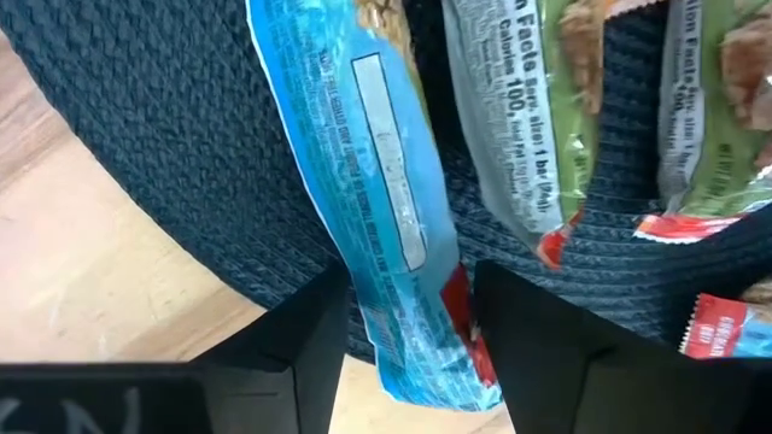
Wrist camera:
Distance between end-effector fingertips and the green-labelled bar at (513, 121)?
=> Approximately 0.048 m.
